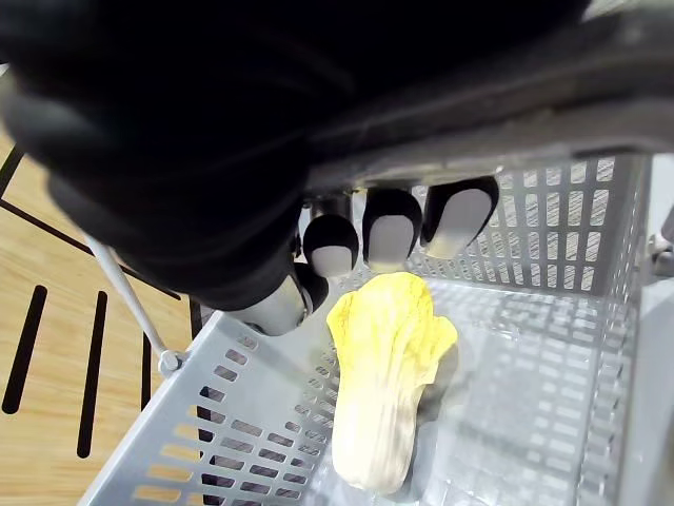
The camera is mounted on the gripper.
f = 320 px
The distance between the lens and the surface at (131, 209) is 57 millimeters.
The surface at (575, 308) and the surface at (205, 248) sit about 323 millimeters from each other.
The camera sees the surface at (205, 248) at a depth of 65 millimeters.
